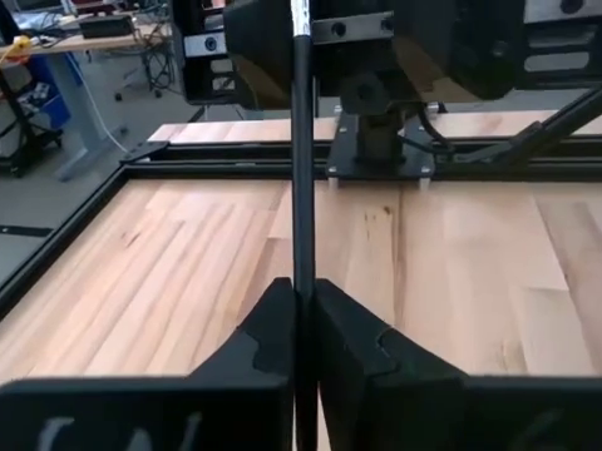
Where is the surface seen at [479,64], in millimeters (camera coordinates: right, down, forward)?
(63, -57, 150)

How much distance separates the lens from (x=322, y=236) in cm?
44.6

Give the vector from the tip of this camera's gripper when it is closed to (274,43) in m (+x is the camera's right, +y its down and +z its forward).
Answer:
(-0.009, -0.074, 0.009)

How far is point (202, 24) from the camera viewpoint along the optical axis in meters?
0.191

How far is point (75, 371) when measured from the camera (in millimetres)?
336

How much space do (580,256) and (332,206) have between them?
24.3 cm

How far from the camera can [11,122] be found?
2494 mm

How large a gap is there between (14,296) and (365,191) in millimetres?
416

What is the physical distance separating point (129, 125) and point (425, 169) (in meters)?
2.875

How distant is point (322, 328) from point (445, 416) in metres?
0.045

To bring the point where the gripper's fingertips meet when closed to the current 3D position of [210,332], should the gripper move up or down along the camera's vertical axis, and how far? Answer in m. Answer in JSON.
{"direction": "down", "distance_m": 0.076}

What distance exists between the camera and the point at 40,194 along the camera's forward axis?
234.5 cm

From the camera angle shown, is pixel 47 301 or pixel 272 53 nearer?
pixel 272 53

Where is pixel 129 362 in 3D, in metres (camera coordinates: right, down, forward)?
(-0.149, 0.120, 0.340)

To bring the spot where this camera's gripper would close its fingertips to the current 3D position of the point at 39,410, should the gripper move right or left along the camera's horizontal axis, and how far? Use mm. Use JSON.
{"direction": "left", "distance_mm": 23}

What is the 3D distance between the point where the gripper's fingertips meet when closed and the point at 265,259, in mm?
320

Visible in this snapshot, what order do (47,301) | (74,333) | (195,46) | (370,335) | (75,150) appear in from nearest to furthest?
(370,335)
(195,46)
(74,333)
(47,301)
(75,150)

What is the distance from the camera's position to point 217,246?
1.480 ft

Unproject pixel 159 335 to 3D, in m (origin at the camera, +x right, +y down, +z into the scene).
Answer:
(-0.129, 0.100, 0.360)

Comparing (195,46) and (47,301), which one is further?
(47,301)

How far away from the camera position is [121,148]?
268.0 centimetres

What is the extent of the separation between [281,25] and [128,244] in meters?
0.413

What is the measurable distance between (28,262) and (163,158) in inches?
9.68

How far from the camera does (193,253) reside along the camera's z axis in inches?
17.53

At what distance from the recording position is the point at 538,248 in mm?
400

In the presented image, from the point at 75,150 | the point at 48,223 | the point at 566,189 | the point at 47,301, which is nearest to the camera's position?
the point at 47,301

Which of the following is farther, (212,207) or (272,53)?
(212,207)
